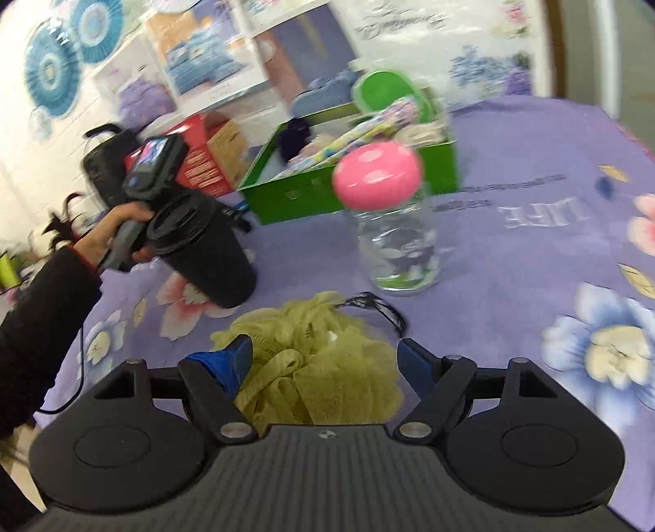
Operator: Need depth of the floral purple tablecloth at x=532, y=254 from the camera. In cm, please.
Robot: Estimated at 24.1 cm.
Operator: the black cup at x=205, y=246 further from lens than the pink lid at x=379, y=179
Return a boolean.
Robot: true
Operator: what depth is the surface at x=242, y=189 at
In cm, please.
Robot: Looks like 37.8 cm.
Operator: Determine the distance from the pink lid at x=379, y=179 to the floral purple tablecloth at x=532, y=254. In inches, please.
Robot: 6.9 in
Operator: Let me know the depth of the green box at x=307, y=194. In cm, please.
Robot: Close to 36.7 cm.
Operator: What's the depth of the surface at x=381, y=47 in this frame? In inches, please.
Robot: About 16.1 in.
